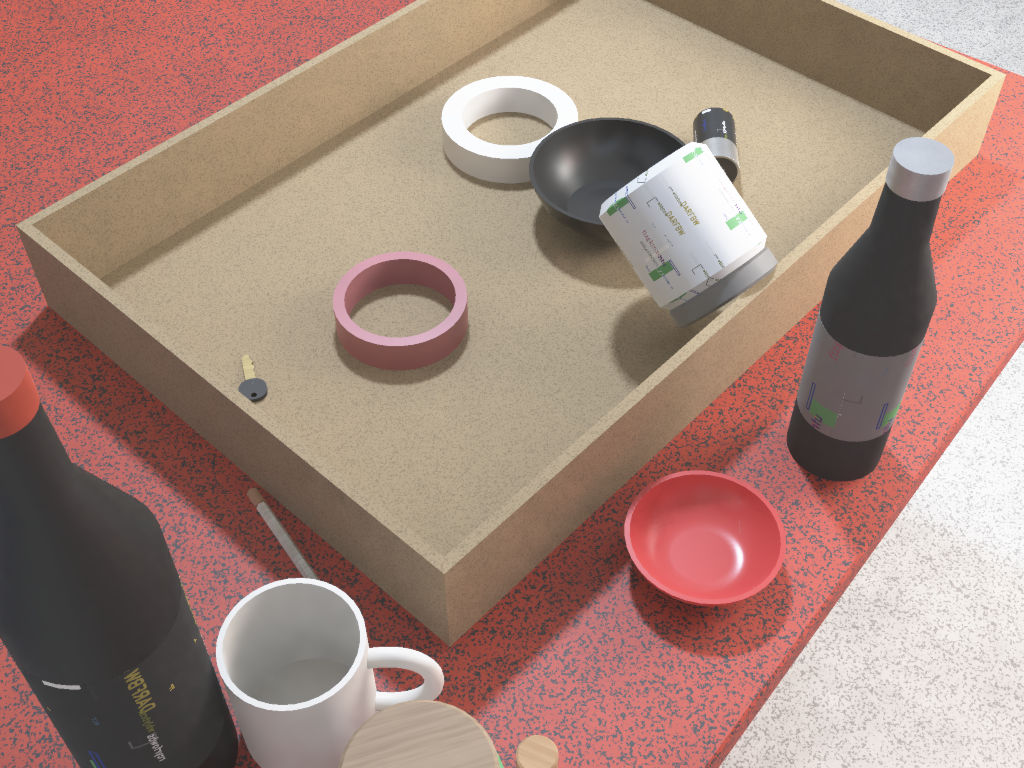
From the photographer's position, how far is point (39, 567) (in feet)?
1.547

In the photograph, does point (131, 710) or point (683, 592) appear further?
point (683, 592)

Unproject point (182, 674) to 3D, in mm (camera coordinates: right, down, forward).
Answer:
(-148, 131, 554)

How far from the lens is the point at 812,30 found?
1.018 m

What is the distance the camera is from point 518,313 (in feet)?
2.830

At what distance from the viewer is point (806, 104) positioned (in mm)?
1023

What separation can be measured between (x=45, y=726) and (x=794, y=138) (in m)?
0.696

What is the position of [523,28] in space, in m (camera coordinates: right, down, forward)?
(0.010, -0.317, 1.098)

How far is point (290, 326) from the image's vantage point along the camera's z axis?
0.855 m

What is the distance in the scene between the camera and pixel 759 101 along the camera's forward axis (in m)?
1.026

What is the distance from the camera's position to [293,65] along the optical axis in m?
1.066

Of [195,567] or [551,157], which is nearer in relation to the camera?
[195,567]

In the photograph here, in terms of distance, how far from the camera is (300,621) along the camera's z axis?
0.654 meters

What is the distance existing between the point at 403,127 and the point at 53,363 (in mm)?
340

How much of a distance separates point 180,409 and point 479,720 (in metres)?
0.287

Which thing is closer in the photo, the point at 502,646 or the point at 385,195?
the point at 502,646

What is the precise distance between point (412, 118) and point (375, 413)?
316mm
